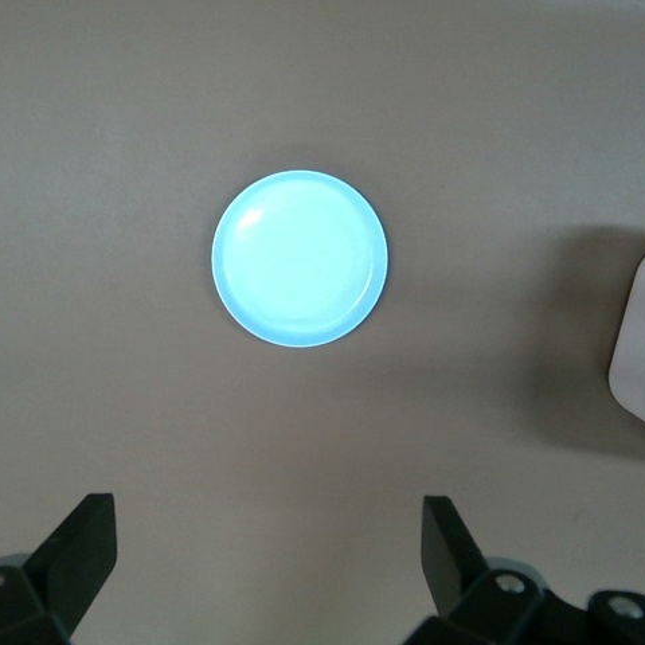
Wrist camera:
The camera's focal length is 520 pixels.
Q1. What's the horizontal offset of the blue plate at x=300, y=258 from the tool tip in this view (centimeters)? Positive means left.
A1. -0.8

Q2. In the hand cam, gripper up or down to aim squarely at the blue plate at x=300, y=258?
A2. up

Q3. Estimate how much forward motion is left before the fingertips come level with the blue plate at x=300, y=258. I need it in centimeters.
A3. 41.1

